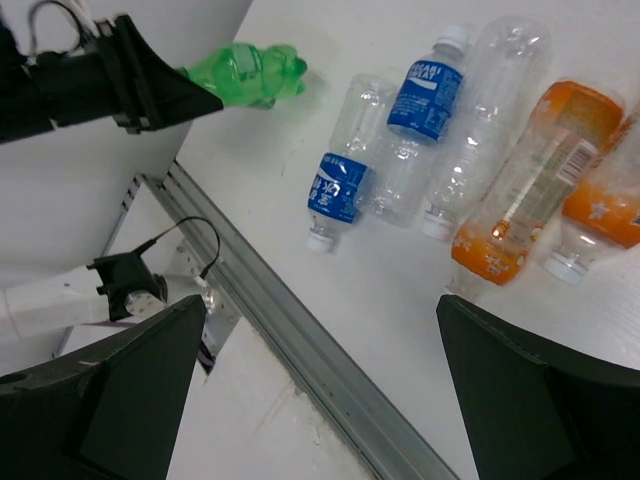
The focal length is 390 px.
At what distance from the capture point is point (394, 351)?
0.440 m

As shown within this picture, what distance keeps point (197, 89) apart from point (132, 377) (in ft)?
1.196

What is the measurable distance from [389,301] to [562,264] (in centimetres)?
18.5

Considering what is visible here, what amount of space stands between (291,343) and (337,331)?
7.8 cm

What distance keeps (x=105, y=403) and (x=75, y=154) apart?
0.810 m

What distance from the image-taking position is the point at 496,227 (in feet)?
1.088

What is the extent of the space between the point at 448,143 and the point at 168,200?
0.558 m

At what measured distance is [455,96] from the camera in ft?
1.295

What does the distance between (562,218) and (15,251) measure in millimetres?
929

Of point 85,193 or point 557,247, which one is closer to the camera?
point 557,247

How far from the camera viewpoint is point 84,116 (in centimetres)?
34.8

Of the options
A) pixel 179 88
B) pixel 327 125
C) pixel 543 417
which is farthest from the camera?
pixel 327 125

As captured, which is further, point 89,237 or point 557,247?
point 89,237

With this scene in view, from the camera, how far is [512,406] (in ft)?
0.300

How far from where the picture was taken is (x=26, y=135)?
1.088ft

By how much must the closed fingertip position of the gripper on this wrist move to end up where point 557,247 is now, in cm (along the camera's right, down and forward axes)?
(19.7, -1.9, 17.9)

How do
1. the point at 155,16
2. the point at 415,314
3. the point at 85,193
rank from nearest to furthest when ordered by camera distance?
1. the point at 415,314
2. the point at 155,16
3. the point at 85,193

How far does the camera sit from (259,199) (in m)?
0.594

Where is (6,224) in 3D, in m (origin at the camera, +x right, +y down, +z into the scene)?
(-0.602, -0.034, 0.735)

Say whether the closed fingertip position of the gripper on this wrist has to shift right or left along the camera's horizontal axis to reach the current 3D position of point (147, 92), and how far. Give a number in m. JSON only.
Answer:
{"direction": "left", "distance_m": 0.158}

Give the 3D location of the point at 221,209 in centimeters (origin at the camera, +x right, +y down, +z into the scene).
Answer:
(-17.0, -5.4, 64.6)

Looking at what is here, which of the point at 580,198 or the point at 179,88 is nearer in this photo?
the point at 580,198

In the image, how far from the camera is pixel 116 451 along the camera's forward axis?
3.44 inches

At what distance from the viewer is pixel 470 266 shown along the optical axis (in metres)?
0.347

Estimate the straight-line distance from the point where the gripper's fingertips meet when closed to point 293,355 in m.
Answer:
0.398

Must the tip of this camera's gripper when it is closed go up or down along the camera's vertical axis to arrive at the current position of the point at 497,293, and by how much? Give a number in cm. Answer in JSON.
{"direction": "down", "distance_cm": 2.6}

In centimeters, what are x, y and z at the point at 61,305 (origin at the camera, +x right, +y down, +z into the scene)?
(-31.1, 7.4, 46.0)
